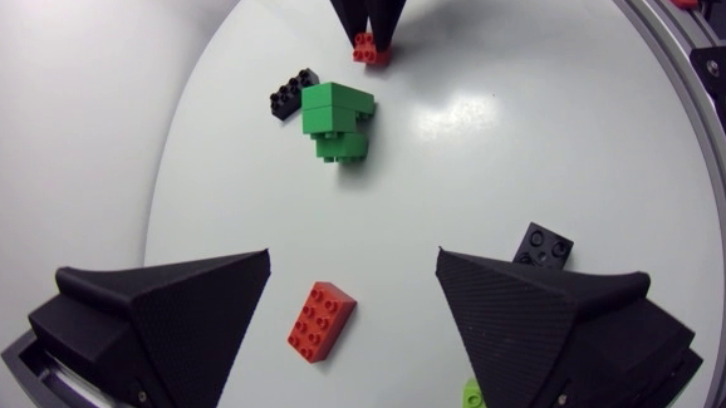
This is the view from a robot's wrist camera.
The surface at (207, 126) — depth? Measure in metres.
0.452 m.
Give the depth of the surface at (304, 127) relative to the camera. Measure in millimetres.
220 mm.
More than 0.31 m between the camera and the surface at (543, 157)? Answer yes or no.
No.
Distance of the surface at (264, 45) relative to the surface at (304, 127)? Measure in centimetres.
32.3 cm.
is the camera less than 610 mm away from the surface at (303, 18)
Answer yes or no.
Yes.
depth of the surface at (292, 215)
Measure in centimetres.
27.6 cm.
